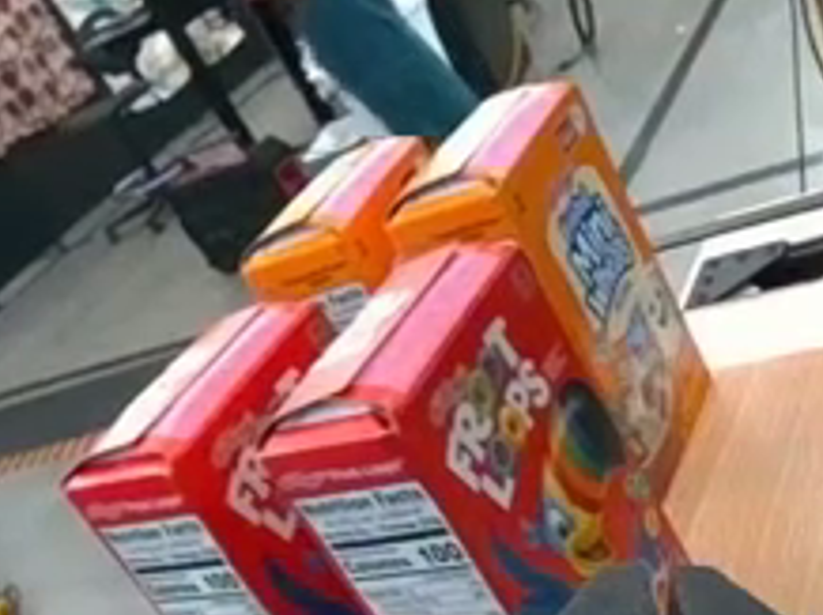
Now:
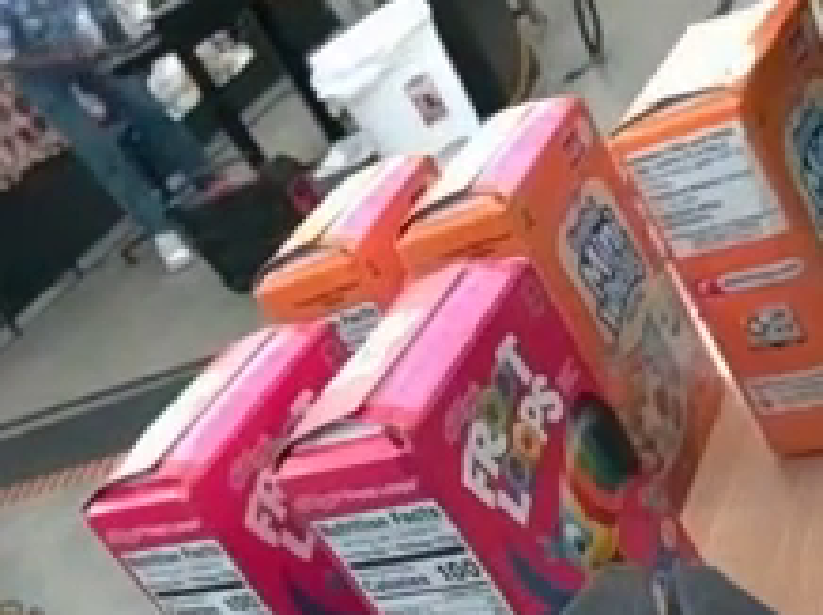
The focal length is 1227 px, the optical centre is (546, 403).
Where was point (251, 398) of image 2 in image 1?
[235, 375]
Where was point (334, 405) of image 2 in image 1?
[320, 384]
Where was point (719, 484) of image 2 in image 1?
[702, 475]
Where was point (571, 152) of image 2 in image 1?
[565, 138]
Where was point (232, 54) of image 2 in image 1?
[222, 34]
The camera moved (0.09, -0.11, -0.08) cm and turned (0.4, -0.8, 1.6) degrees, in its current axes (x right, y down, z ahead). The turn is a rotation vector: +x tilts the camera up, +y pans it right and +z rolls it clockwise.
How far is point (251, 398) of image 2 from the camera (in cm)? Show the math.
Match in image 1: (235, 375)
Lens distortion: small
With the camera's turn undone = (235, 375) rotated by (-0.4, 0.8, -1.6) degrees = (253, 392)
Parallax in y = 392 - 398 = -6 px, too small to triangulate
Depth ~ 31.3 cm
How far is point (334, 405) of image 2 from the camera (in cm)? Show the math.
Match in image 1: (320, 384)
Lens distortion: small
With the camera's turn undone = (320, 384) rotated by (-0.4, 0.8, -1.6) degrees = (337, 399)
Parallax in y = 399 - 405 = -6 px, too small to triangulate
Depth ~ 26.8 cm
